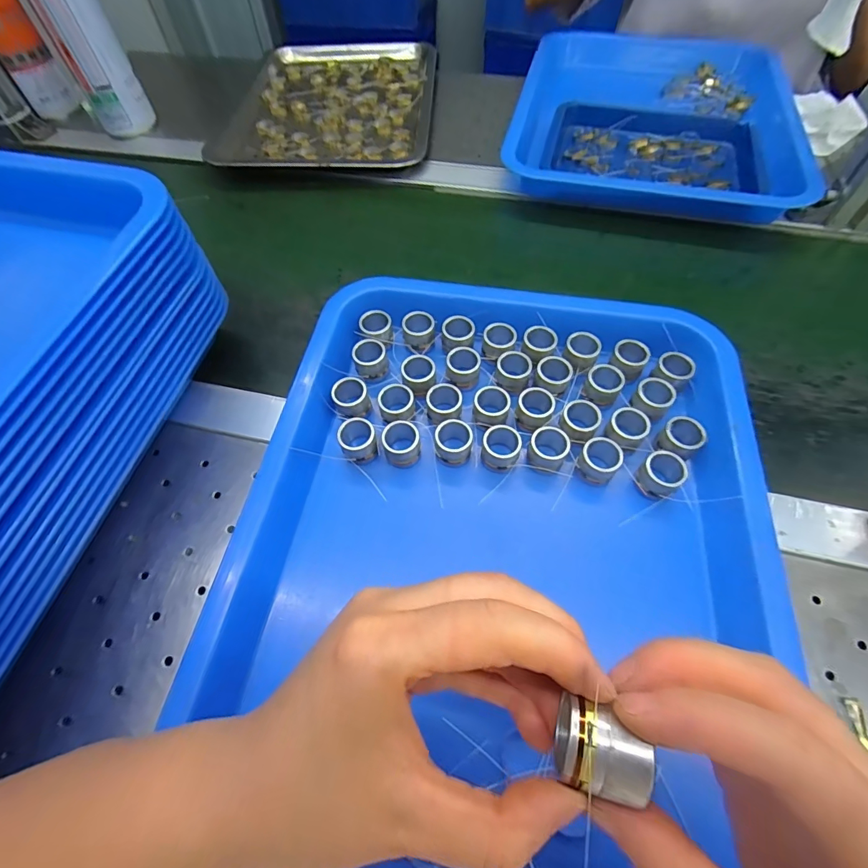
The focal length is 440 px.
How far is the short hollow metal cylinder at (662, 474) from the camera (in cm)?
28.4
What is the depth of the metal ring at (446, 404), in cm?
31.2
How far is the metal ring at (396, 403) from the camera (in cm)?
31.3
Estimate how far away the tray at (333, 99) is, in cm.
57.9
